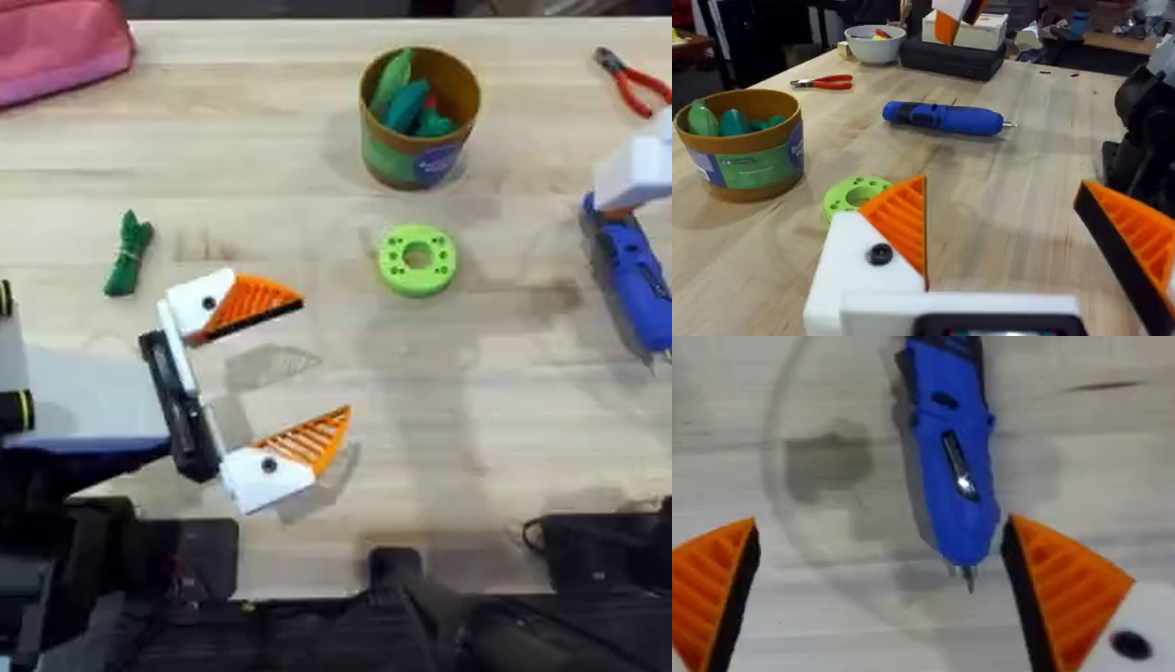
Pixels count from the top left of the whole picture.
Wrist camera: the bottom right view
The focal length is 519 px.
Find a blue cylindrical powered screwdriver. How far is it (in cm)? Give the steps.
Location: (946, 416)
Endpoints: (910, 428), (993, 415)
Span in the image = √((993 − 910)² + (428 − 415)²) = 84 px
Physical span ≈ 5.3 cm
Depth = focal length × physical span ÷ span in the image = 519 × 5.3 ÷ 84 = 32.7 cm
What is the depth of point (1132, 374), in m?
0.361
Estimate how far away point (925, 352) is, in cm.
31.8
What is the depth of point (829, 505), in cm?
37.5
